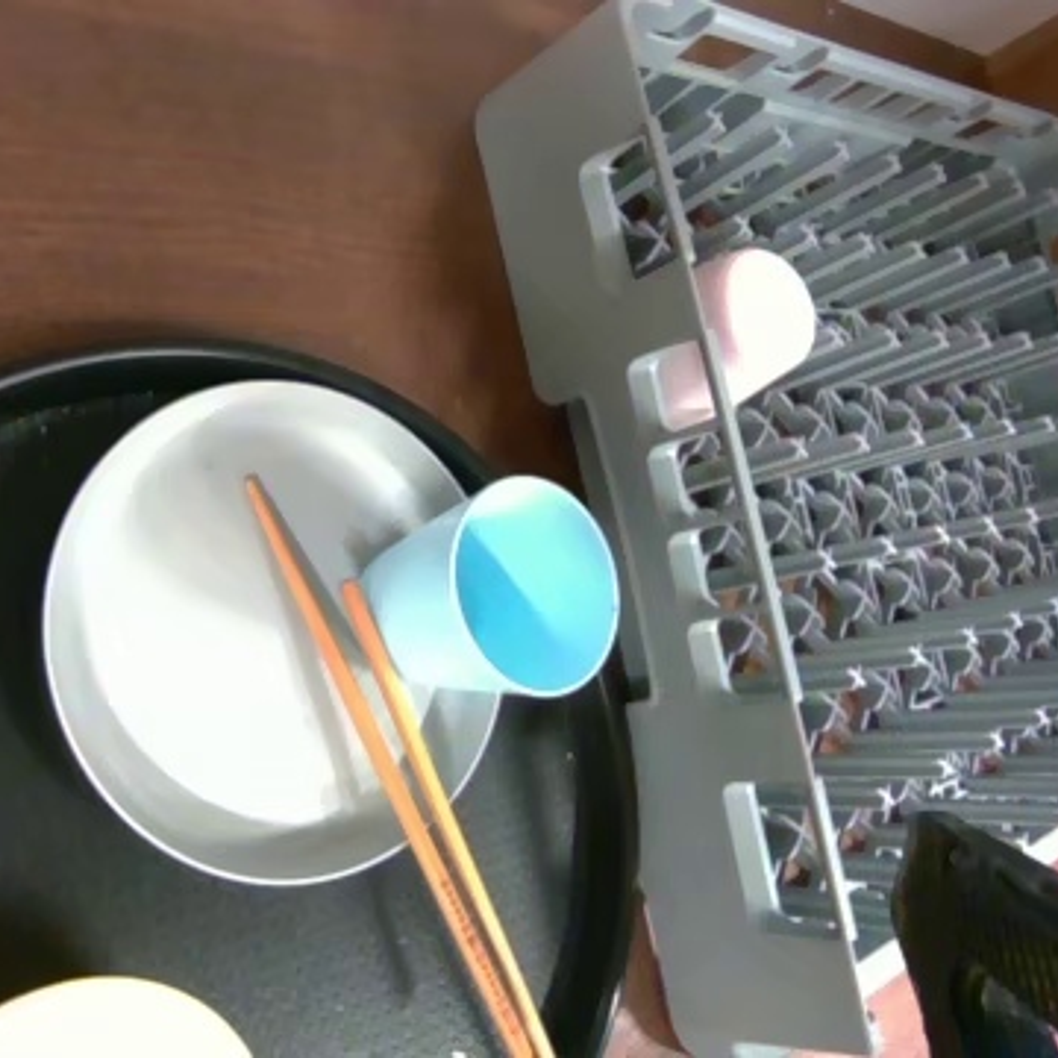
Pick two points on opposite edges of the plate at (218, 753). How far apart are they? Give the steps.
True size ≈ 17.8 cm
Opposite edges: (197, 864), (282, 383)
Size in pixels = √((282 − 197)² + (864 − 383)²) = 488 px
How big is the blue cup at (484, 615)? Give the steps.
True size ≈ 9.0 cm
Opposite edges: (401, 666), (605, 544)
Size in pixels = √((605 − 401)² + (666 − 544)²) = 238 px
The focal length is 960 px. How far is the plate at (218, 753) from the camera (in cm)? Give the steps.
Depth = focal length × true size ÷ size in pixels = 960 × 17.8 ÷ 488 = 35.0 cm
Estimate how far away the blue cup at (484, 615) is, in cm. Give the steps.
Depth = focal length × true size ÷ size in pixels = 960 × 9.0 ÷ 238 = 36.3 cm
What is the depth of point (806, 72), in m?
0.523
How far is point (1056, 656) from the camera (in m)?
0.666
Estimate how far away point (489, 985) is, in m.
0.349
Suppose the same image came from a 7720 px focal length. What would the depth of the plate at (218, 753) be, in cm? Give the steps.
Depth = focal length × true size ÷ size in pixels = 7720 × 17.8 ÷ 488 = 281.6 cm
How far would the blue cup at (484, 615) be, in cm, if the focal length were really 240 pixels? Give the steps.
Depth = focal length × true size ÷ size in pixels = 240 × 9.0 ÷ 238 = 9.1 cm
